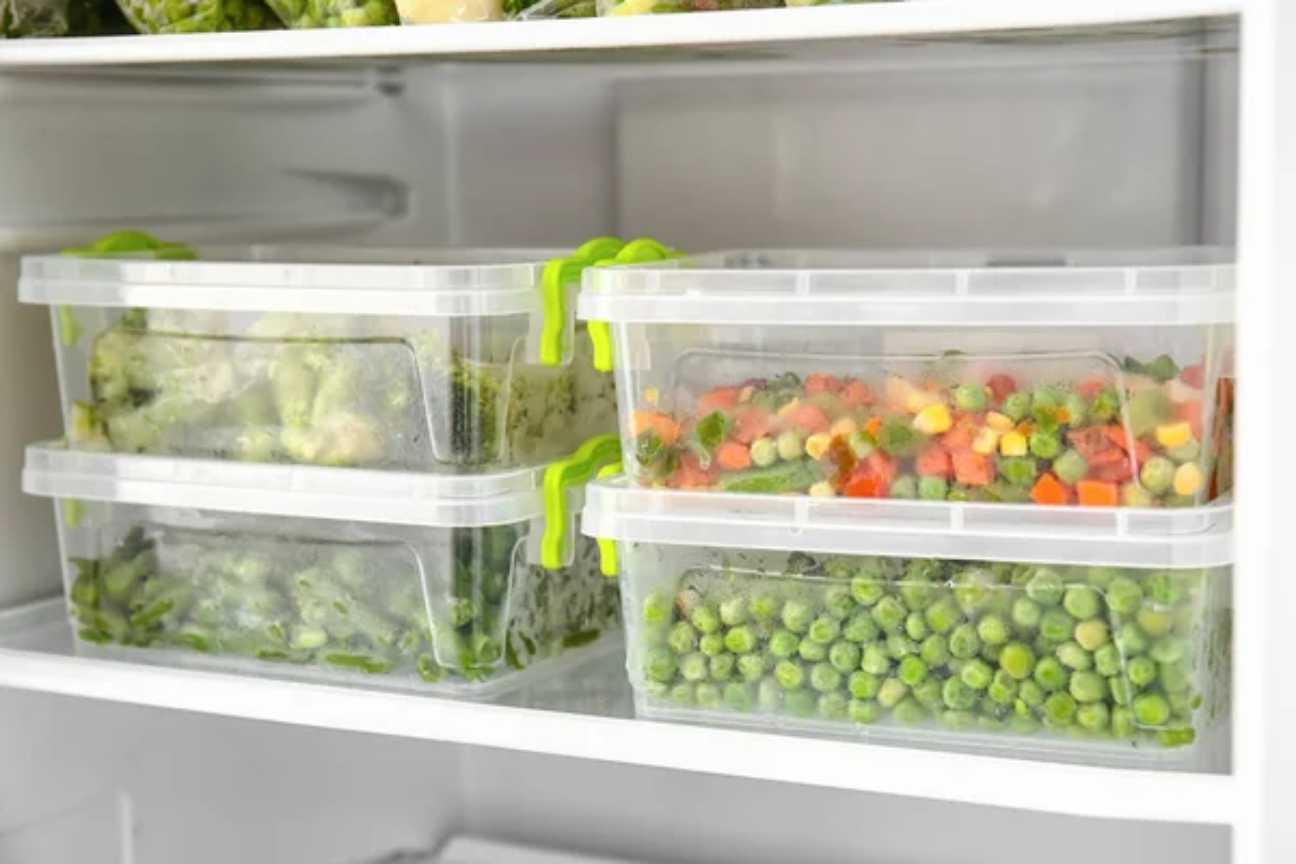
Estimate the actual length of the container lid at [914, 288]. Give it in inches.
7.2
